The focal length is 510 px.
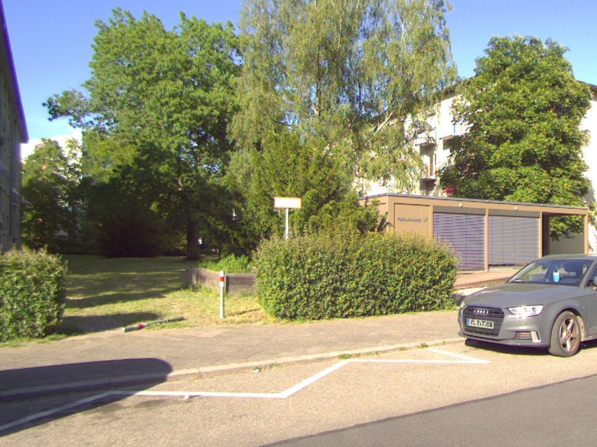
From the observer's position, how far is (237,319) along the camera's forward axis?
9769 millimetres

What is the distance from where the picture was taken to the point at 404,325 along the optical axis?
9.06 m

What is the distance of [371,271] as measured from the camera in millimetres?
10881

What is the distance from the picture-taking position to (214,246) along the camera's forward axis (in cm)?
1856

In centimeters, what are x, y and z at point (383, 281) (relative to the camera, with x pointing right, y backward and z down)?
(188, -1106, 122)

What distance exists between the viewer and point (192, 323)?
31.9 feet

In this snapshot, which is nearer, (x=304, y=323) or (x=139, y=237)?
(x=304, y=323)

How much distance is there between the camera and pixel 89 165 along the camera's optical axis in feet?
191

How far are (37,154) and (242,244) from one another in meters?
78.1

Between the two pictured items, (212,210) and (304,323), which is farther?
(212,210)

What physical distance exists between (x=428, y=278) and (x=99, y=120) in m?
36.0

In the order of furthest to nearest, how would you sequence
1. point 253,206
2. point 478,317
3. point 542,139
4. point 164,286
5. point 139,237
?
point 139,237 → point 542,139 → point 253,206 → point 164,286 → point 478,317

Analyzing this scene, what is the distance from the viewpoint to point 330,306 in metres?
10.6

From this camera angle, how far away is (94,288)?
14.2 meters

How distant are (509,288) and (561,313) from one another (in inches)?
30.6

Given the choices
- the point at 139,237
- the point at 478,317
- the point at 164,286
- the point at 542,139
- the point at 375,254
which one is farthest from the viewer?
the point at 139,237

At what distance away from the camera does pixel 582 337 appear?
25.4ft

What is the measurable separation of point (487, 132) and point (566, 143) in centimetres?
456

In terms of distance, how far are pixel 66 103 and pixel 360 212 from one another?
93.9ft

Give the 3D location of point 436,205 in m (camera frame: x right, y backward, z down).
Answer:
(5.04, -18.27, -0.66)

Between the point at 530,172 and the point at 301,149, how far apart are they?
15605 mm

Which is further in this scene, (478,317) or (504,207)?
(504,207)

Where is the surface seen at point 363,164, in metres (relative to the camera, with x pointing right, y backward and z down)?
(2.89, -22.44, -2.50)
